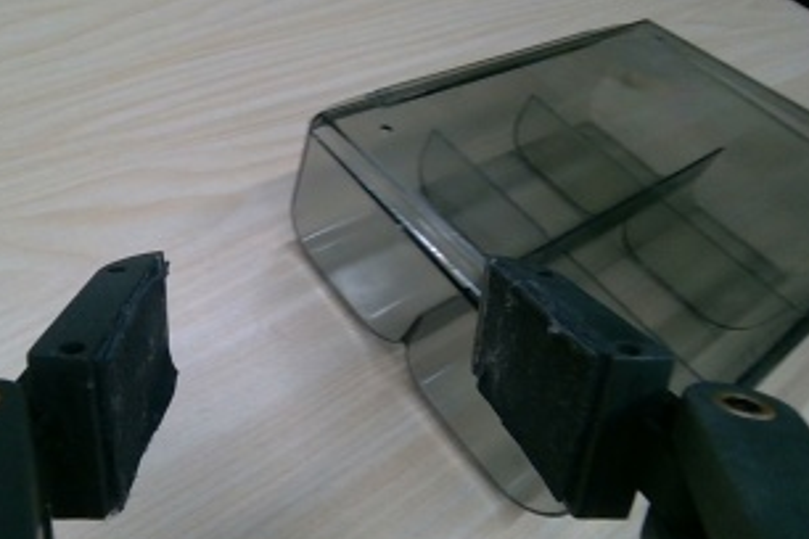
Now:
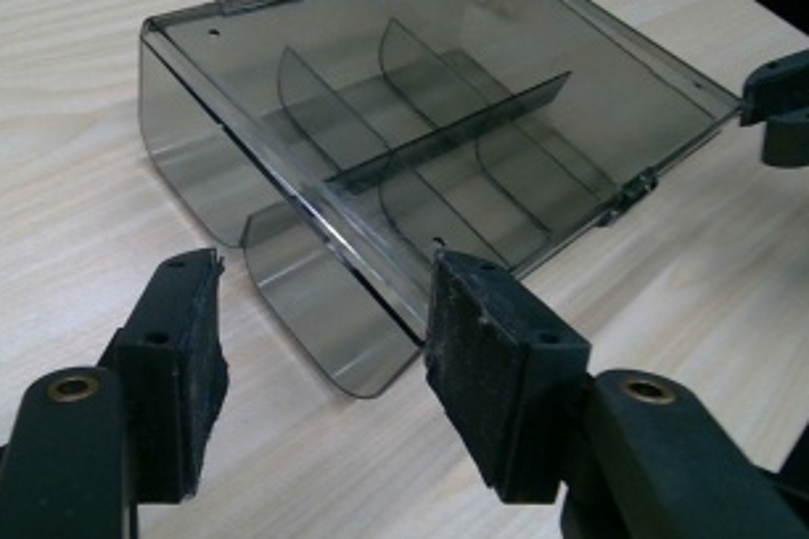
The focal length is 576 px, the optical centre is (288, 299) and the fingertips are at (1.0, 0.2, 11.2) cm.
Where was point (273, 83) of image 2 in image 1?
[416, 160]
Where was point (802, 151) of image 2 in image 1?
out of view
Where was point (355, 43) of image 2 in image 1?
[494, 120]
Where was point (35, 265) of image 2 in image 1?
[196, 355]
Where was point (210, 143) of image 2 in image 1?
[364, 225]
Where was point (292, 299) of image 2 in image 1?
[451, 396]
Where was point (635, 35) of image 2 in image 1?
[777, 98]
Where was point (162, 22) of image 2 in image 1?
[332, 116]
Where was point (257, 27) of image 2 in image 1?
[413, 114]
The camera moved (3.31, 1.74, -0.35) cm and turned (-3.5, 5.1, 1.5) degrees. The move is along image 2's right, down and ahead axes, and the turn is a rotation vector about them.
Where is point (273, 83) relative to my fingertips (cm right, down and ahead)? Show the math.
In image 1: (416, 160)
Lens distortion: small
With the camera's turn undone = (416, 160) rotated by (3.5, -5.1, -1.5) degrees = (361, 122)
Parallax in x = 361 - 273 = 88 px
Pixels from centre = 361 - 288 = 73 px
Depth = (focal length * move right - pixels from centre * move ahead) / parallax = (576 * 3.31 - 73 * (-0.35)) / 88 = (1906.56 - (-25.55)) / 88 = 1932.11 / 88 = 22.0 cm
Right of the camera = (x - centre x) * depth / focal length = (273 - 288) * 22.0 / 576 = -0.6 cm
Down from the camera = (y - centre y) * depth / focal length = (83 - 299) * 22.0 / 576 = -8.2 cm
From the fingertips = (right, down, depth) - fingertips = (-0.6, -8.2, 22.0) - (1.0, 0.2, 11.2) = (-1.6, -8.4, 10.8) cm
Between the fingers? no
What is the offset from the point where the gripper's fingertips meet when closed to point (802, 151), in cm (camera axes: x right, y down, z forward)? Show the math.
In image 1: out of view, so can't triangulate
Depth by eye ≈ 21.0 cm
Right of the camera ≈ 18.9 cm
Down from the camera ≈ -5.4 cm
From the fingertips = (right, down, depth) - fingertips = (18.9, -5.4, 21.0) - (1.0, 0.2, 11.2) = (17.9, -5.6, 9.8) cm
Between the fingers? no
